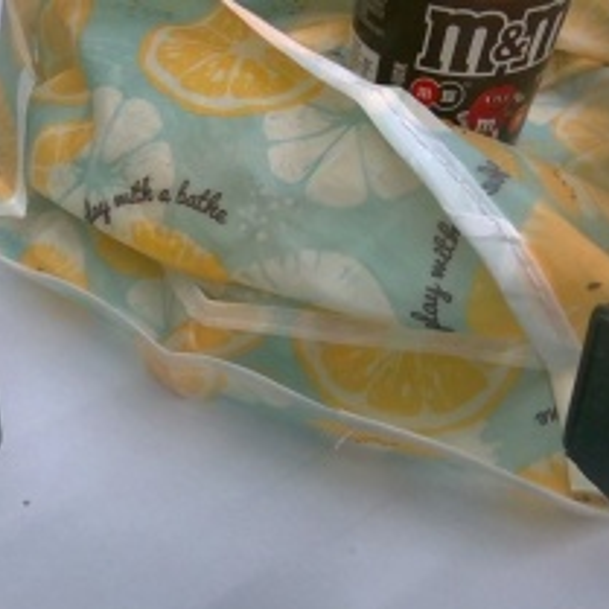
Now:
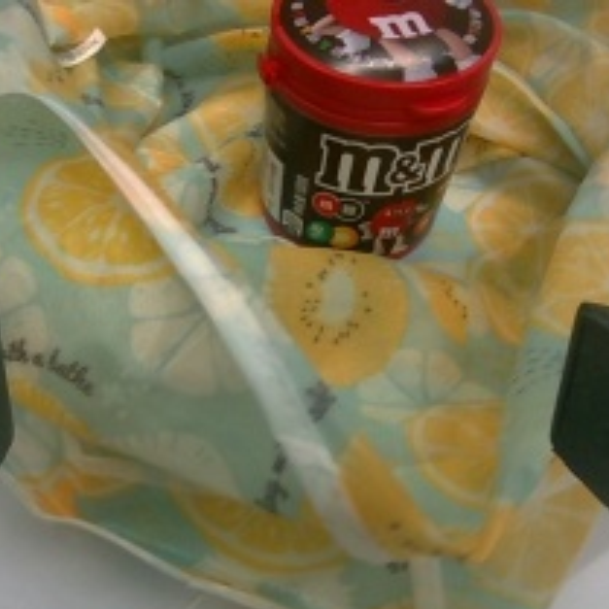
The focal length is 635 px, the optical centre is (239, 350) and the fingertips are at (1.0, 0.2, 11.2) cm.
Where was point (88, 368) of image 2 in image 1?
[221, 194]
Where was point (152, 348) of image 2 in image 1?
[293, 164]
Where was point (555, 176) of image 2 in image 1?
out of view
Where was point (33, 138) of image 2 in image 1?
[140, 12]
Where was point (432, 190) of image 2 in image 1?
[532, 76]
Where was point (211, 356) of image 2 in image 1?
[360, 162]
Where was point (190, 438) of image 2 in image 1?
[335, 257]
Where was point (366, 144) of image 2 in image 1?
[474, 12]
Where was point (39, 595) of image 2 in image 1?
[156, 464]
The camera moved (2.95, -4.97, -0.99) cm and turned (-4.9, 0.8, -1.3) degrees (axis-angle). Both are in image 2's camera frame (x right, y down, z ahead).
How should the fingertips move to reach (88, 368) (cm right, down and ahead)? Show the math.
Same point in image 1: (221, 194)
Lens distortion: small
Corrected for the turn = (221, 194) rotated by (4.9, -0.8, 1.3) degrees = (216, 134)
Parallax in y = 134 - 368 = -234 px
Pixels from centre = 134 - 350 = -216 px
Depth = (focal length * move down - pixels from centre * move ahead) / parallax = (635 * (-4.97) - (-216) * (-0.99)) / (-234) = (-3155.95 - 213.84) / (-234) = -3369.79 / (-234) = 14.4 cm
Right of the camera = (x - centre x) * depth / focal length = (88 - 239) * 14.4 / 635 = -3.4 cm
Down from the camera = (y - centre y) * depth / focal length = (368 - 350) * 14.4 / 635 = 0.4 cm
Offset = (right, down, depth) - fingertips = (-3.4, 0.4, 14.4) - (1.0, 0.2, 11.2) = (-4.4, 0.2, 3.2) cm
If I closed now, would that point be between the fingertips? no
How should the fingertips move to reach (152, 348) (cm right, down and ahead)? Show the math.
Same point in image 1: (293, 164)
Lens distortion: small
Corrected for the turn = (293, 164) rotated by (4.9, -0.8, 1.3) degrees = (290, 105)
Parallax in y = 105 - 348 = -243 px
Pixels from centre = 105 - 350 = -245 px
Depth = (focal length * move down - pixels from centre * move ahead) / parallax = (635 * (-4.97) - (-245) * (-0.99)) / (-243) = (-3155.95 - 242.55) / (-243) = -3398.5 / (-243) = 14.0 cm
Right of the camera = (x - centre x) * depth / focal length = (152 - 239) * 14.0 / 635 = -1.9 cm
Down from the camera = (y - centre y) * depth / focal length = (348 - 350) * 14.0 / 635 = 0.0 cm
Offset = (right, down, depth) - fingertips = (-1.9, 0.0, 14.0) - (1.0, 0.2, 11.2) = (-2.9, -0.2, 2.8) cm
If I closed now, would that point be between the fingertips? no
